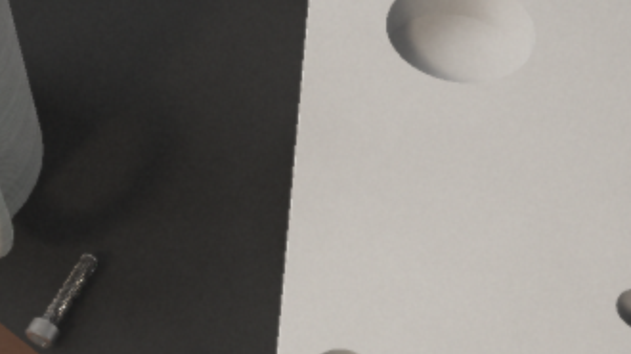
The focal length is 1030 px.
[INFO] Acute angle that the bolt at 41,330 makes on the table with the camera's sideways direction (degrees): 68°
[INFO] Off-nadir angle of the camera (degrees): 38°
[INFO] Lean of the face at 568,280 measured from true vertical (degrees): 90°
